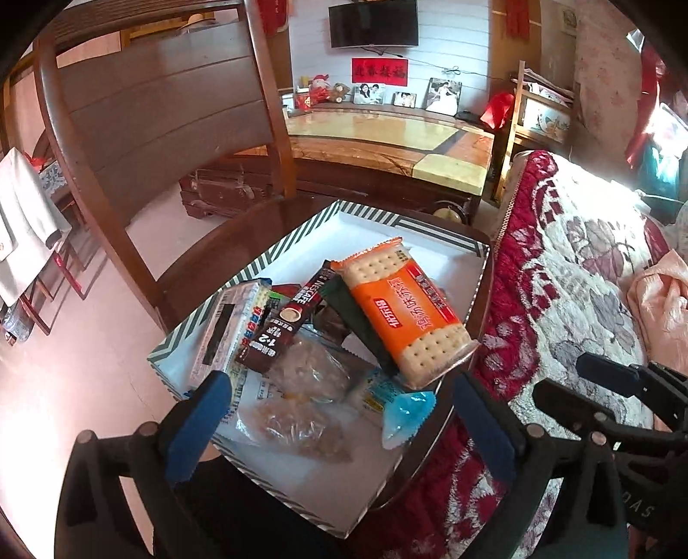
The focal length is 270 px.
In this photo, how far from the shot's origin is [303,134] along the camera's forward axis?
2.737 ft

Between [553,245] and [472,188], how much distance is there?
21.1 centimetres

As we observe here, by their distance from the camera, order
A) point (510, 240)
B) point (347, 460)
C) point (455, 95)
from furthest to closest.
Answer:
point (455, 95), point (510, 240), point (347, 460)

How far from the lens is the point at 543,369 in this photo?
205mm

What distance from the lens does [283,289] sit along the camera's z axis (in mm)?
260

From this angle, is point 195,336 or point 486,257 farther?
point 486,257

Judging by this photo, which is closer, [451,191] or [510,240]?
[510,240]

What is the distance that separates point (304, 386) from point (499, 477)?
14.3cm

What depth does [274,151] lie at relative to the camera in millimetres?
425

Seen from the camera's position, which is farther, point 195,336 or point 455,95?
point 455,95

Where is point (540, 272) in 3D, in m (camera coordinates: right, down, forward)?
(0.299, -0.016, 0.323)

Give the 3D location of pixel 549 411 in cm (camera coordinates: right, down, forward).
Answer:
(11.2, 6.9, 9.7)

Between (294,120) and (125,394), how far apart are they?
4.311 feet

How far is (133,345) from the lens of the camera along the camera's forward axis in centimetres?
71.2

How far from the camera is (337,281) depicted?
217 millimetres

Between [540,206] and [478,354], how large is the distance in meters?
0.381

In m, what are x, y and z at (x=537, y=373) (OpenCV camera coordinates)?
(0.200, 0.093, 0.206)

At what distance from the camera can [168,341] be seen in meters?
0.208

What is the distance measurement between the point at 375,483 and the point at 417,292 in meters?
0.146

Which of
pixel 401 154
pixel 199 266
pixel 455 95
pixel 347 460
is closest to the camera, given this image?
pixel 347 460

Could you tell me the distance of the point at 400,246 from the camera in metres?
0.221

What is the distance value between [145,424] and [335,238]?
12.80 inches

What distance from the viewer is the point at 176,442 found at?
55 mm
